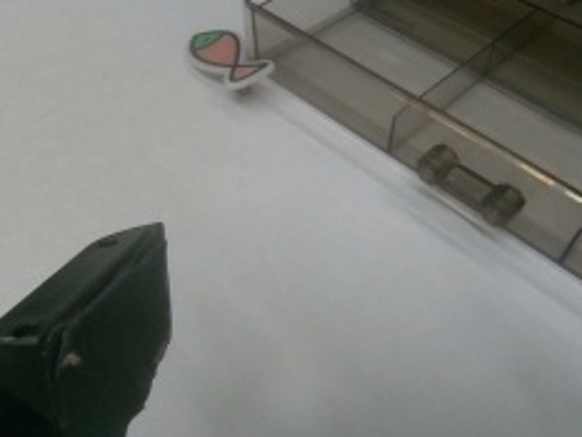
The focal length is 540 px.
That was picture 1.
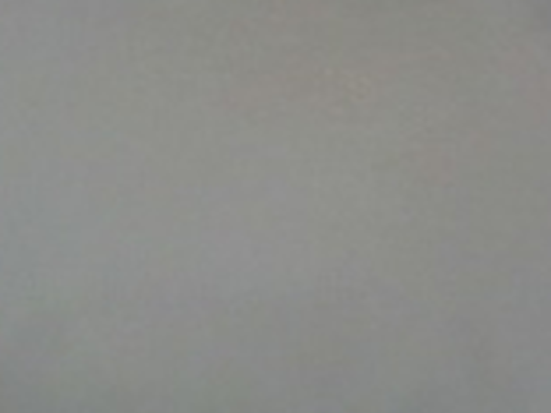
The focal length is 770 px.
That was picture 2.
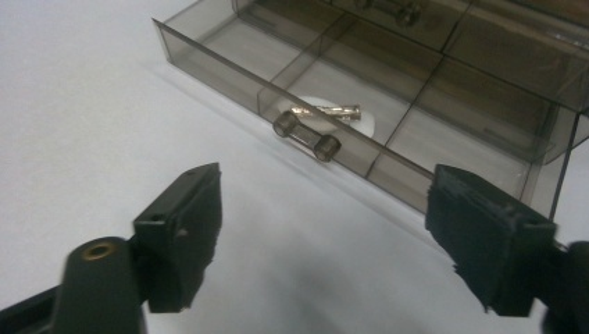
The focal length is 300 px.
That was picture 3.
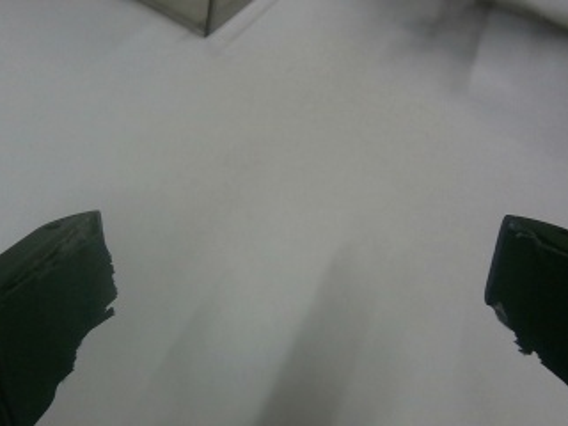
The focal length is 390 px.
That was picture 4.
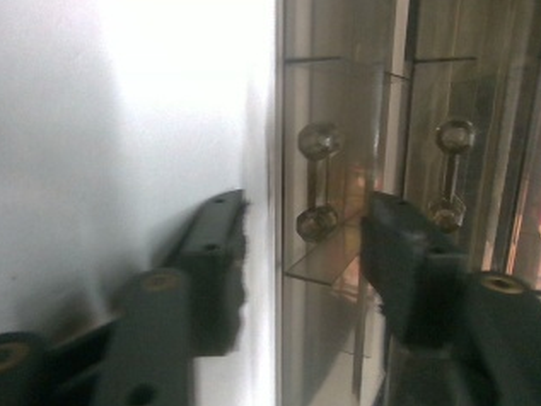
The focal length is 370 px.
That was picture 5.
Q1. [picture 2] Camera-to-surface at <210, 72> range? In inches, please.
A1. 10.3

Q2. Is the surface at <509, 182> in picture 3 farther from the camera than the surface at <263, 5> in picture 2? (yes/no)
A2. No

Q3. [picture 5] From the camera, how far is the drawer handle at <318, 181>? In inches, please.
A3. 4.0

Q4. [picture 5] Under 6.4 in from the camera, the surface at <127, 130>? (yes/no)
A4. Yes

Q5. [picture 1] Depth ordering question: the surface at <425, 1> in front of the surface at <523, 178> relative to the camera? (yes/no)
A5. No

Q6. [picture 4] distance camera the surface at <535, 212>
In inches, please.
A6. 8.2

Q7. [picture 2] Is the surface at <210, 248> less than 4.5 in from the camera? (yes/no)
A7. No

